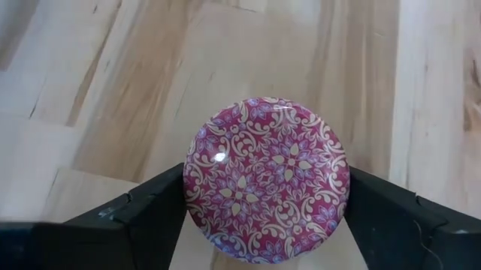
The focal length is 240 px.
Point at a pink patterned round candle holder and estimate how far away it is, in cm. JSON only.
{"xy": [267, 176], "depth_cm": 8.7}
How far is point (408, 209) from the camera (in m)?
0.065
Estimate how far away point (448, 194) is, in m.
0.125
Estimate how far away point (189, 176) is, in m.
0.089
